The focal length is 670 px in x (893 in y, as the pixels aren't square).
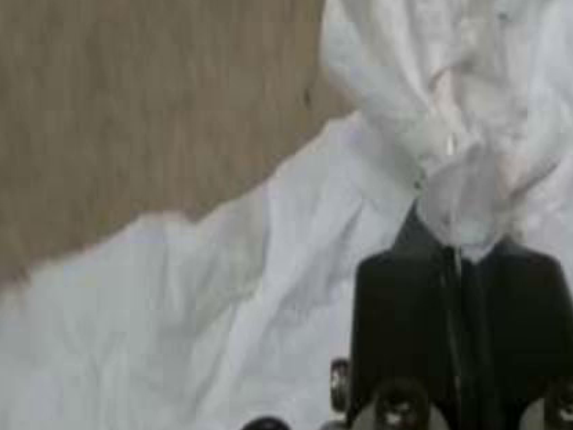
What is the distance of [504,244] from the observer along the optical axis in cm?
12.1

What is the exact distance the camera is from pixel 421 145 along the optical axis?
129 millimetres

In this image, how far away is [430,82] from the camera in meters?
0.130

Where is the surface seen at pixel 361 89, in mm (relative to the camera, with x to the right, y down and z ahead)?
(15, -18, 134)

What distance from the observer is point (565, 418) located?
86mm

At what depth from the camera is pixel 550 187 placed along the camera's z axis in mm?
126

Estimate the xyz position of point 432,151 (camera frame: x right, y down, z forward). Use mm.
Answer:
(28, -9, 128)

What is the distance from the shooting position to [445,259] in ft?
0.397

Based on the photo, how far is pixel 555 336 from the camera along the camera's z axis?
102mm

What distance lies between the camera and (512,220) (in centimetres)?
12.6

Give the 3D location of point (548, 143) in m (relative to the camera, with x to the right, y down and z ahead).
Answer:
(0.051, -0.010, 0.125)

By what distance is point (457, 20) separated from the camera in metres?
0.131
